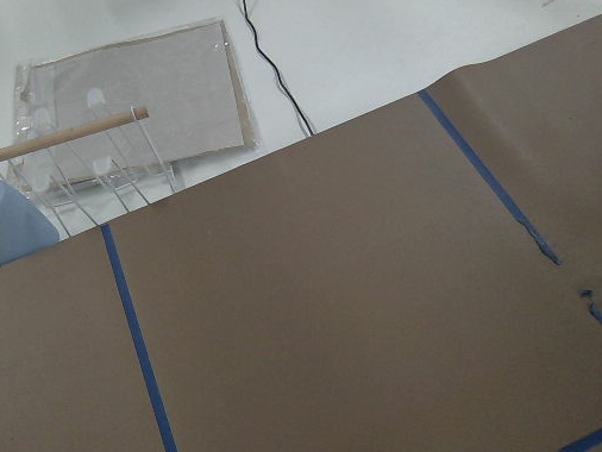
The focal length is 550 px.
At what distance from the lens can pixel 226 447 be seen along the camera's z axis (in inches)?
19.24

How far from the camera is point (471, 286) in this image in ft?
1.782

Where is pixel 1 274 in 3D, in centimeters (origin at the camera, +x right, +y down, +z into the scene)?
(-33.3, 5.4, 59.9)

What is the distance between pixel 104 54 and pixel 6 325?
0.503 metres

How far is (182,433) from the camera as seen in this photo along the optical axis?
49.8 centimetres

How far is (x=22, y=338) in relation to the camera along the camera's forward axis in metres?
0.559

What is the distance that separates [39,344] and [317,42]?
1.952ft

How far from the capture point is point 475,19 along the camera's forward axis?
86.6 cm

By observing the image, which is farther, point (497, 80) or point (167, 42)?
point (167, 42)

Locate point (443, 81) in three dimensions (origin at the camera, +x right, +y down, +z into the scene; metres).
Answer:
(0.169, -0.172, 0.674)

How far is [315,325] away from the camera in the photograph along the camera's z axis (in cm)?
53.7

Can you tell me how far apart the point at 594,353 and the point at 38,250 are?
57.2 centimetres

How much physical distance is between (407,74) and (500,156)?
261mm

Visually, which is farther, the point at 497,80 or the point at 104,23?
the point at 104,23

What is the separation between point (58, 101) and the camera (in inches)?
33.39

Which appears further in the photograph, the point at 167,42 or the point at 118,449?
the point at 167,42

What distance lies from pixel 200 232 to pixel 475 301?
0.291m

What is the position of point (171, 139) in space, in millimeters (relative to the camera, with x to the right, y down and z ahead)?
(-185, -124, 787)

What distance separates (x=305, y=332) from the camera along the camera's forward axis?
53.5 centimetres

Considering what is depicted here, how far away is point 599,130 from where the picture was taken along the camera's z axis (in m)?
0.621

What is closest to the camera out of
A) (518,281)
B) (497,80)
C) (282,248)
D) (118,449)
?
(118,449)

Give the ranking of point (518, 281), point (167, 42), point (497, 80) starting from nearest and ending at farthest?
point (518, 281), point (497, 80), point (167, 42)

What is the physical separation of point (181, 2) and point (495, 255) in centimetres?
68.7
